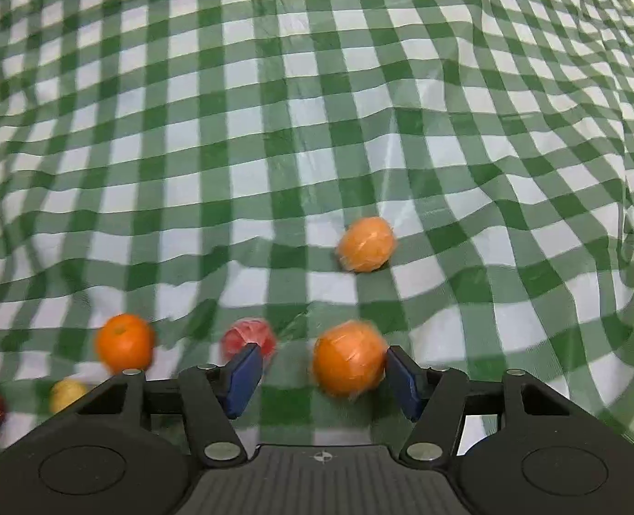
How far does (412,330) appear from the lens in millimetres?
187

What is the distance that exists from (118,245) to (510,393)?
0.28 m

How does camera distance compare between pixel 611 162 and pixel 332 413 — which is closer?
pixel 332 413

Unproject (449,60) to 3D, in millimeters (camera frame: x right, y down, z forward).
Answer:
(133, -204, 290)

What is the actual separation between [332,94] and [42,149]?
0.33 meters

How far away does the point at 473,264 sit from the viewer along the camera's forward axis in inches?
8.12

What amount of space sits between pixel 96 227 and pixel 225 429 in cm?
25.8

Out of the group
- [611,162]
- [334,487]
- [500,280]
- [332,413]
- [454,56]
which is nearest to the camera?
[334,487]

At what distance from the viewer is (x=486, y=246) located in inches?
8.45

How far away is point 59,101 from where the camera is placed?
11.41 inches

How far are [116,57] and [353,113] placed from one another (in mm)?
279

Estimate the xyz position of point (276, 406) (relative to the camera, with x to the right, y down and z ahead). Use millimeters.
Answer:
(-20, 73, 157)

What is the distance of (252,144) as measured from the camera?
0.29 m

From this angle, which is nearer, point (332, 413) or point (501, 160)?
point (332, 413)

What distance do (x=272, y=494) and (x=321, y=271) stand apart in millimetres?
194

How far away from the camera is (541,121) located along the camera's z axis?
0.28 m

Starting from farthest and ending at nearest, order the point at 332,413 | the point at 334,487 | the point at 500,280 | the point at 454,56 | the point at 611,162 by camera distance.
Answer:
1. the point at 454,56
2. the point at 611,162
3. the point at 500,280
4. the point at 332,413
5. the point at 334,487

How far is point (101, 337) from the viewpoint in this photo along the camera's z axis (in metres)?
0.17

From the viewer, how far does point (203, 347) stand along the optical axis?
18.2 centimetres

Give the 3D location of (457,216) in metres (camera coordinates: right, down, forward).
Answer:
(0.108, -0.032, 0.248)

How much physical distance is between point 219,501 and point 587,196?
0.31 metres

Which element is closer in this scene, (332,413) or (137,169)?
(332,413)

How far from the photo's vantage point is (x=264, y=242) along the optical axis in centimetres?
25.2
